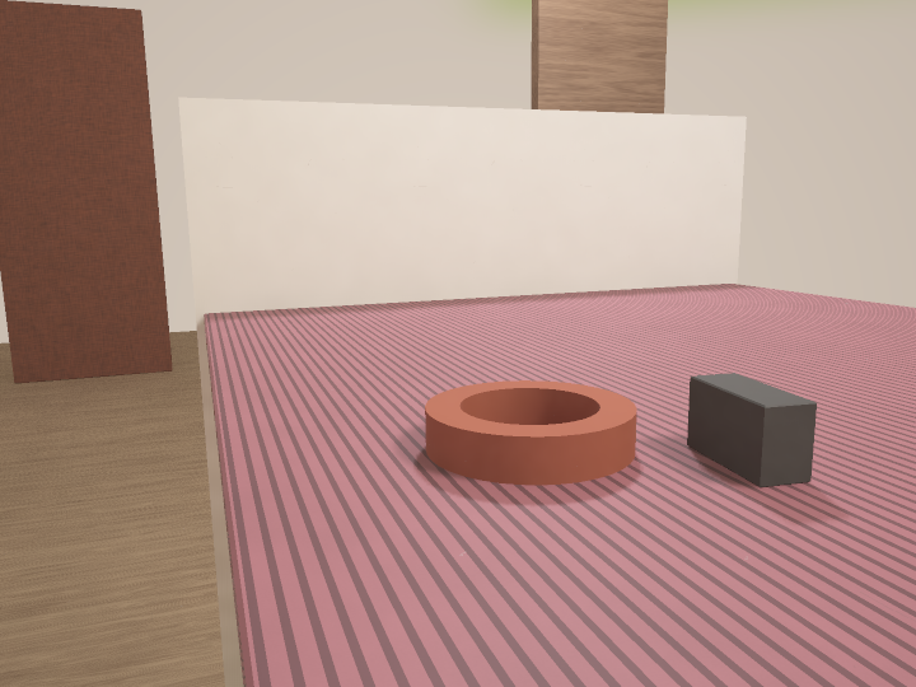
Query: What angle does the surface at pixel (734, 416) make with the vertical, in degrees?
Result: around 0 deg
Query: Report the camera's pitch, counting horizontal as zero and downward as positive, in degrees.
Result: around 10 deg
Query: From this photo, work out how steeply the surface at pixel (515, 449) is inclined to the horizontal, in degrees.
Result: around 90 deg
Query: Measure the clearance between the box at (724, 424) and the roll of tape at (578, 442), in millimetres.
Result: around 29 millimetres
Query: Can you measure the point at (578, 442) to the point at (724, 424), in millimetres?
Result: around 78 millimetres
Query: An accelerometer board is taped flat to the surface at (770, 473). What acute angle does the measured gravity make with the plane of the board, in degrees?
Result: around 0 deg
